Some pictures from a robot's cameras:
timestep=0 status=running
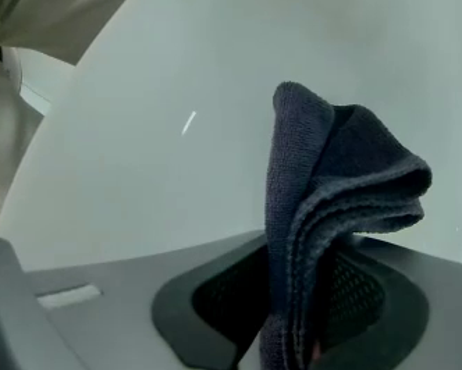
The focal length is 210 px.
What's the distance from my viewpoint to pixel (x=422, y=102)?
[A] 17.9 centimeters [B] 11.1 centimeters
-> [B] 11.1 centimeters
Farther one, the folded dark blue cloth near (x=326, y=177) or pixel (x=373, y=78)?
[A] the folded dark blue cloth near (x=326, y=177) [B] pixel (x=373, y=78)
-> [B] pixel (x=373, y=78)
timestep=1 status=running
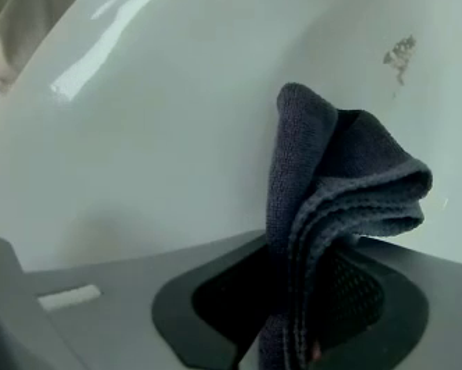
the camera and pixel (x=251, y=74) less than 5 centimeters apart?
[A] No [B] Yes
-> [A] No
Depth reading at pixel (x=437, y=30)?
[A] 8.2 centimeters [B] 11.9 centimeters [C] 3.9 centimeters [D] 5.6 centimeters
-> [A] 8.2 centimeters
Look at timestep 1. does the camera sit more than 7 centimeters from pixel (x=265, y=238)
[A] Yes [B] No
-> [A] Yes
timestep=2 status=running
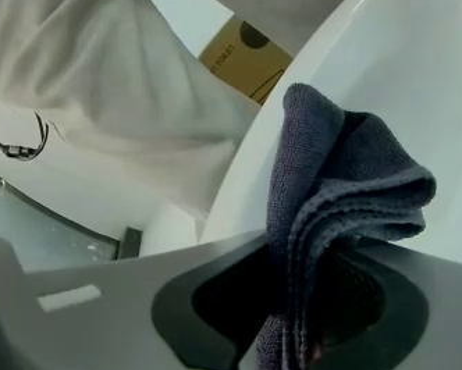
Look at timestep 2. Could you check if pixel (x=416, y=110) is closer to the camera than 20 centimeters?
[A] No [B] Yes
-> [B] Yes
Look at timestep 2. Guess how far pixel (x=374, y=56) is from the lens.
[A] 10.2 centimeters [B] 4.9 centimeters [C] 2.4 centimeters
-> [A] 10.2 centimeters
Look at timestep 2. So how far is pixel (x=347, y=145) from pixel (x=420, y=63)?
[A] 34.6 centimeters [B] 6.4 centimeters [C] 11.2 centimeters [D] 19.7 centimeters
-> [C] 11.2 centimeters
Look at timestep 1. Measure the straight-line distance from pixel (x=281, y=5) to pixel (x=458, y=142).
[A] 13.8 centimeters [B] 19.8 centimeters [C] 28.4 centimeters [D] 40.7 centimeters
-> [B] 19.8 centimeters
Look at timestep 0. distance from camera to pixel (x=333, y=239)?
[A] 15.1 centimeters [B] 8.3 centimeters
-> [B] 8.3 centimeters
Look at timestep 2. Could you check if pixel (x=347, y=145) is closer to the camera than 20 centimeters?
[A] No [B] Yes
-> [B] Yes
